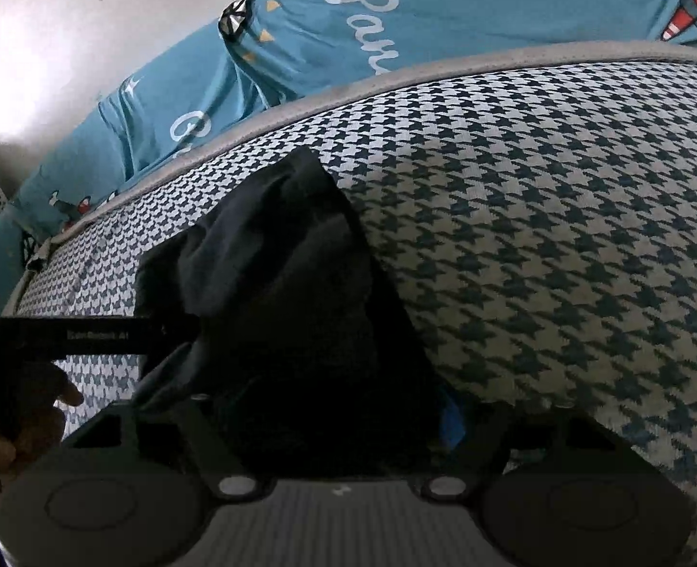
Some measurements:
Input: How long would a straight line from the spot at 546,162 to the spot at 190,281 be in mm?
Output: 260
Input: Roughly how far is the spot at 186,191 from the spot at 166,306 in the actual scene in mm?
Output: 244
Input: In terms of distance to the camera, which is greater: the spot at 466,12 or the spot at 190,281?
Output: spot at 466,12
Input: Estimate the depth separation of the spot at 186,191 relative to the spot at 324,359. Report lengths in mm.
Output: 263
